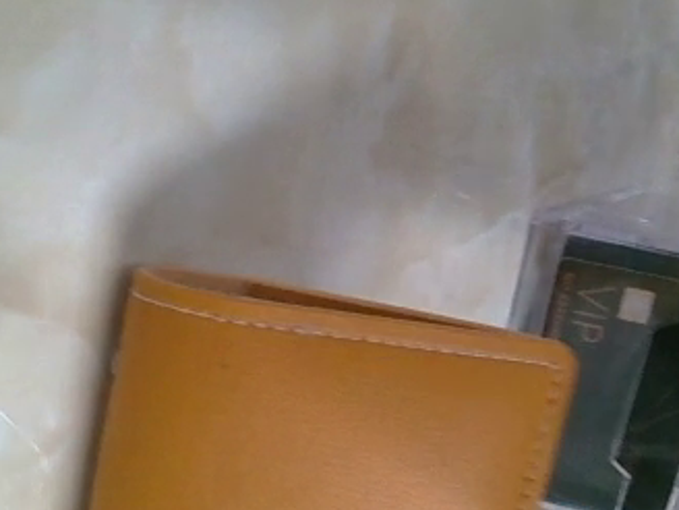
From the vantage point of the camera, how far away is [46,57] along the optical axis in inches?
4.29

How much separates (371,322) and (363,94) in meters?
0.059

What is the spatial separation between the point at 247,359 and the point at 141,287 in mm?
20

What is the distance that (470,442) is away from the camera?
133 millimetres

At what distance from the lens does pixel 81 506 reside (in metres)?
0.138

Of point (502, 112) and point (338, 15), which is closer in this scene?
point (338, 15)

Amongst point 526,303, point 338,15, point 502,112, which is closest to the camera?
point 338,15

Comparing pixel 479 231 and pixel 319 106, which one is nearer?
pixel 319 106

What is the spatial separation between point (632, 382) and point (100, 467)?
185 mm

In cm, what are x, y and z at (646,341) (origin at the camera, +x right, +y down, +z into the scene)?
(9.6, 2.7, 25.7)

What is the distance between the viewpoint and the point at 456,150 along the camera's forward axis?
0.205 metres

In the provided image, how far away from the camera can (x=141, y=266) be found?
133 mm

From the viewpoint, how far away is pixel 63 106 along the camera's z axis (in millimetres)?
113

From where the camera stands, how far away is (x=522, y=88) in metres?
0.224

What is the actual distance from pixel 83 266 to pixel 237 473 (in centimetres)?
4.0

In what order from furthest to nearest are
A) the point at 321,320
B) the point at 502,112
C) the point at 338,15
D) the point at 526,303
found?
the point at 526,303 → the point at 502,112 → the point at 338,15 → the point at 321,320

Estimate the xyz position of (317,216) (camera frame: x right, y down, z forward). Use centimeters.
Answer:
(-0.4, -0.8, 16.7)

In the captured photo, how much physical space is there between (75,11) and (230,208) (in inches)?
1.83

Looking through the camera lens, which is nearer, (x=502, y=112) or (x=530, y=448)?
(x=530, y=448)

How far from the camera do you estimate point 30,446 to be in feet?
0.411

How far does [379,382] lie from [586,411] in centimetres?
16.0

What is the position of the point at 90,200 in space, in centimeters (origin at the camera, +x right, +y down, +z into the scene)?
(-3.7, -0.8, 12.1)

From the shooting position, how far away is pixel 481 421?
13.2cm
